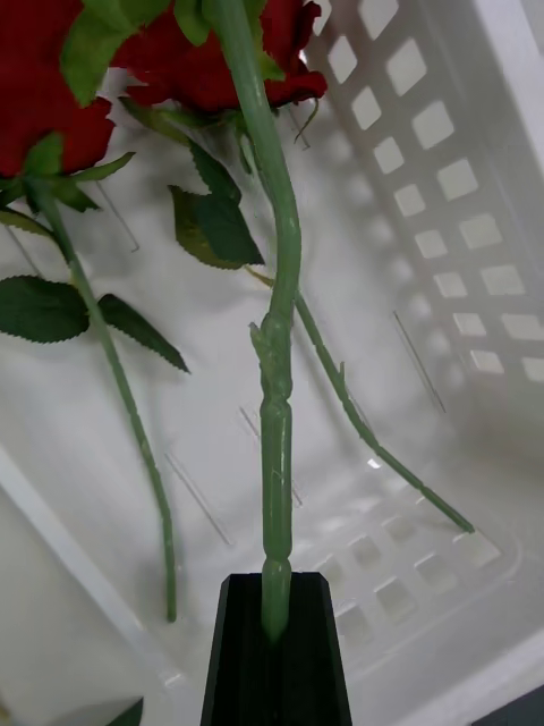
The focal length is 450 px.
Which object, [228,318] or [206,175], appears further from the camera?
[228,318]

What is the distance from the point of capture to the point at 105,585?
23.3 centimetres

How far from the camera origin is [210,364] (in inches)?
9.81

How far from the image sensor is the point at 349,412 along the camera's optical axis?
10.43 inches

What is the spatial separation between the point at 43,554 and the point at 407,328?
0.841 ft

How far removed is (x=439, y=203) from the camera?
0.687ft

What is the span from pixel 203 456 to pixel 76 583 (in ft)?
0.382

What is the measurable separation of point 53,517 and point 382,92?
25.7 centimetres

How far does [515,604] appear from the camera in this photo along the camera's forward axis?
0.193 m

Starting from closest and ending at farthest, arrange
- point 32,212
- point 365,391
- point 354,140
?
1. point 32,212
2. point 354,140
3. point 365,391

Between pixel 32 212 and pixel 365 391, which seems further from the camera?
pixel 365 391

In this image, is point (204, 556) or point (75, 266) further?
point (204, 556)

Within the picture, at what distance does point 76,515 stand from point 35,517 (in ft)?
0.080

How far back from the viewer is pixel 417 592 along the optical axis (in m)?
0.224

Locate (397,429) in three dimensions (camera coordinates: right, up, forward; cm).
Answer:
(8.0, -4.0, 27.2)

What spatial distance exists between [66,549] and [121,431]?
2.57 inches

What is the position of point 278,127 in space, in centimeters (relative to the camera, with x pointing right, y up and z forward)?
(0.6, 12.5, 23.4)

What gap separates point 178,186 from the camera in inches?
9.09

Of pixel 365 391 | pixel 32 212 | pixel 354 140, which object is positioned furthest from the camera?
pixel 365 391

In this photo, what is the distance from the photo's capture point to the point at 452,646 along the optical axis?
19.3 centimetres

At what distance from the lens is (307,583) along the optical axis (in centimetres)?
9.7

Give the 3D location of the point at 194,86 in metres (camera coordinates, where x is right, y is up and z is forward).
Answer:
(-0.030, 0.116, 0.184)

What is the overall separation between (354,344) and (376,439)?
0.061m
